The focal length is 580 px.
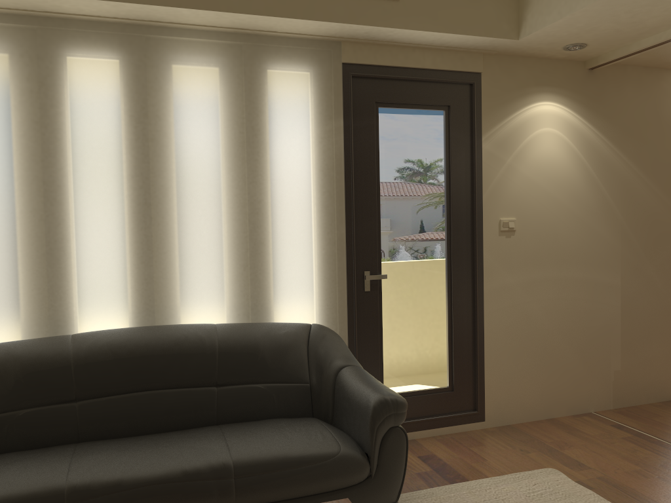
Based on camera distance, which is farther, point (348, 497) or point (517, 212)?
point (517, 212)

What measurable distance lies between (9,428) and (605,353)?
12.9 feet

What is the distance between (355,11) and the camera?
335cm

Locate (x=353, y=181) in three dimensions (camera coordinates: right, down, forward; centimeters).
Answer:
(11, -44, 370)

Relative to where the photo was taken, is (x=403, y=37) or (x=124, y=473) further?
(x=403, y=37)

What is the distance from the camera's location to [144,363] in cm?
292

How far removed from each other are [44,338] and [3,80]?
1.37 m

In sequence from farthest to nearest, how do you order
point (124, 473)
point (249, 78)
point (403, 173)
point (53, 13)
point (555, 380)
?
point (555, 380)
point (403, 173)
point (249, 78)
point (53, 13)
point (124, 473)

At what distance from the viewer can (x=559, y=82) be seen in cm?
418

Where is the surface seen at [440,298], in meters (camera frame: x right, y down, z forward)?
(0.72, 0.32, 3.99)

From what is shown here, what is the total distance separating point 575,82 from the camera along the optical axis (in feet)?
13.8

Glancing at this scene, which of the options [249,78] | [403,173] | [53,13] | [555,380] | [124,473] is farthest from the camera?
[555,380]

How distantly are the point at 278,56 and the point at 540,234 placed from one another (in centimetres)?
219

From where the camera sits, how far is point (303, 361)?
3.20 m

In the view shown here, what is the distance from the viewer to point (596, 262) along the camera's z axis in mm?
4336

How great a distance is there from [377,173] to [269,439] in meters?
1.86

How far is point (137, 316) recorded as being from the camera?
3.29m

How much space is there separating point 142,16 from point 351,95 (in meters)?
1.29

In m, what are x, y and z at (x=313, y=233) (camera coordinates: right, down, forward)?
(-0.14, -0.11, 3.61)

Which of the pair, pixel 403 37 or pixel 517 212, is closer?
pixel 403 37

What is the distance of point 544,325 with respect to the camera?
421 cm

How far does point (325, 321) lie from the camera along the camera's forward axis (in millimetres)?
3655

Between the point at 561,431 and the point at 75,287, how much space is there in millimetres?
3258
